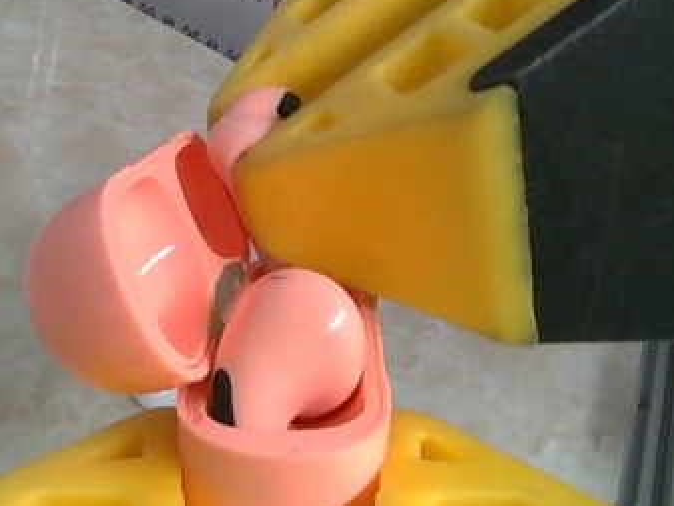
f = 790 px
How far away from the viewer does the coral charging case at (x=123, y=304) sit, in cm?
The coral charging case at (x=123, y=304) sits about 6.9 centimetres away.

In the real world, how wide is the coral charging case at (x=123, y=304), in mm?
Approximately 21 millimetres.

